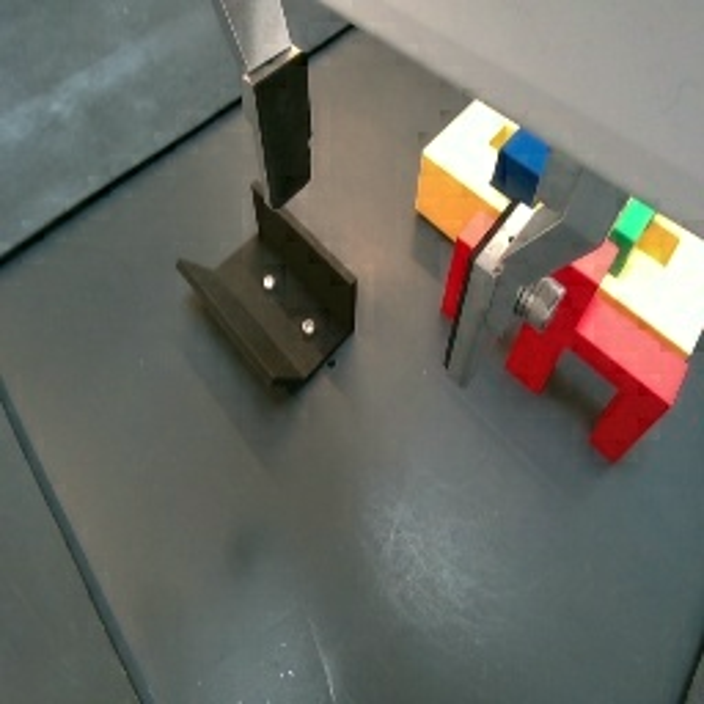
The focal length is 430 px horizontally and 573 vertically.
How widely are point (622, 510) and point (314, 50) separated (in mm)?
500

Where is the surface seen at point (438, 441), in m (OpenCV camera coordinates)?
(0.070, 0.050, 0.318)

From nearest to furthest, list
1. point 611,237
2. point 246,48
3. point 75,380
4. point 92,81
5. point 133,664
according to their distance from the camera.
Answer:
point 246,48 < point 133,664 < point 611,237 < point 75,380 < point 92,81

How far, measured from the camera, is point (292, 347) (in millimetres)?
347

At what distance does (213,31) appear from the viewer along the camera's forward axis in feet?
1.554

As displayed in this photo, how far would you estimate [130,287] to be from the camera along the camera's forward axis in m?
0.381

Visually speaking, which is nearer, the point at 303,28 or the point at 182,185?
the point at 182,185

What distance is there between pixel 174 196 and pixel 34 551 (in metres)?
0.268

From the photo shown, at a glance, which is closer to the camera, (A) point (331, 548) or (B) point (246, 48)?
(B) point (246, 48)

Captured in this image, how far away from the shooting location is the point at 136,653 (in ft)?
0.855

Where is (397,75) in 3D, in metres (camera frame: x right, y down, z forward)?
(0.065, -0.252, 0.518)

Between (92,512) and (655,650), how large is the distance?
37.2 cm

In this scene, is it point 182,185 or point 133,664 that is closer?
point 133,664

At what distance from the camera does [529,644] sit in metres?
0.262

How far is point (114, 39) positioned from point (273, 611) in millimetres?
434

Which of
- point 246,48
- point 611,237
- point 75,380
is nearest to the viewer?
point 246,48

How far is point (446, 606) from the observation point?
0.271m

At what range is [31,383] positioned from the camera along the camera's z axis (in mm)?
340

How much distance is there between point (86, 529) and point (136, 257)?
0.623 feet

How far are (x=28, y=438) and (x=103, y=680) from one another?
0.509 ft

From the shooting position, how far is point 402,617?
0.882 ft

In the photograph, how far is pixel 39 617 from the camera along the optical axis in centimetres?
24.7

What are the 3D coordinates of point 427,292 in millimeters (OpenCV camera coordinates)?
(73, -39, 378)
